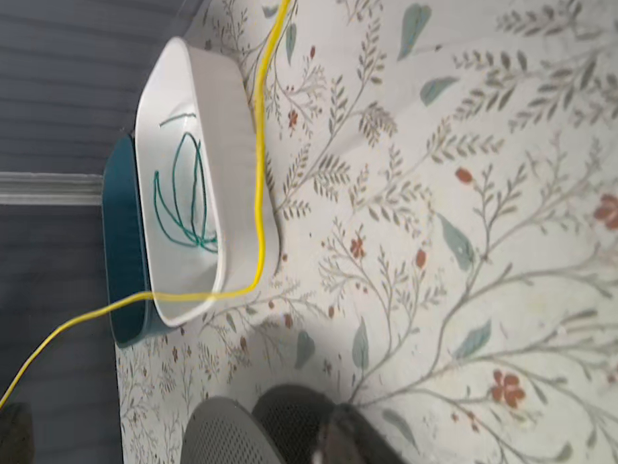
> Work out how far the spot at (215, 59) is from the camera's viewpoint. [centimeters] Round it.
I'd say 40 cm.
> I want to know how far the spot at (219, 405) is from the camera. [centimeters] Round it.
Roughly 34 cm.
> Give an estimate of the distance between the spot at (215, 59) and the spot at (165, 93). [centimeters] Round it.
My estimate is 10 cm.
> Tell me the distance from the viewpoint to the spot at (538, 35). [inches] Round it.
Around 9 in.
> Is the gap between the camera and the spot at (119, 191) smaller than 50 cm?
no
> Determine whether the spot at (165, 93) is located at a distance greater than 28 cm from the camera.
yes
